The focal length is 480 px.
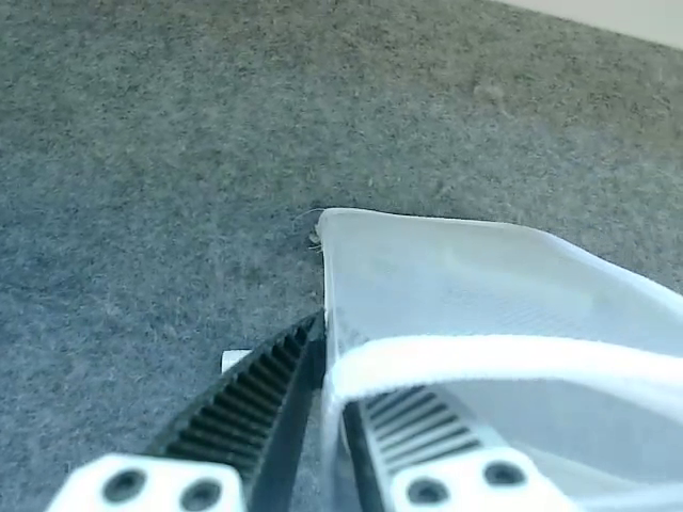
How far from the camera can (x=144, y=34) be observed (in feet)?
0.961

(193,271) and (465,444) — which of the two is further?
(193,271)

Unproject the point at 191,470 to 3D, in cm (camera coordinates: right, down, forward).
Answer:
(-2.3, 3.4, 7.5)

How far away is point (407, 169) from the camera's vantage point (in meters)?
0.296

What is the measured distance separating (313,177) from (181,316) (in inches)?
4.18

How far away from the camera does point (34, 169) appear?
0.253m

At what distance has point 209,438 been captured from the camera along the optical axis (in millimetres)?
86

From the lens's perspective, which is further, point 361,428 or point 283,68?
point 283,68

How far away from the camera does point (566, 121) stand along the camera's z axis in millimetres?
335

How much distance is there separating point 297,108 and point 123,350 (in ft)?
0.551

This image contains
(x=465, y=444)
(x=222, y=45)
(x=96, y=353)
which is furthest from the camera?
(x=222, y=45)

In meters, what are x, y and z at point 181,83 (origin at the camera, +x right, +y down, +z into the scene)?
(-0.095, -0.099, 0.286)

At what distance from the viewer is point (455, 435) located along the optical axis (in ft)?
0.286

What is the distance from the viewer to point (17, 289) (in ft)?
0.761

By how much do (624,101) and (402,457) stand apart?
36.2 centimetres

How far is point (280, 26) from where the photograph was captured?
315 mm

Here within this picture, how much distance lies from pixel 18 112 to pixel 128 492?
26.3 centimetres

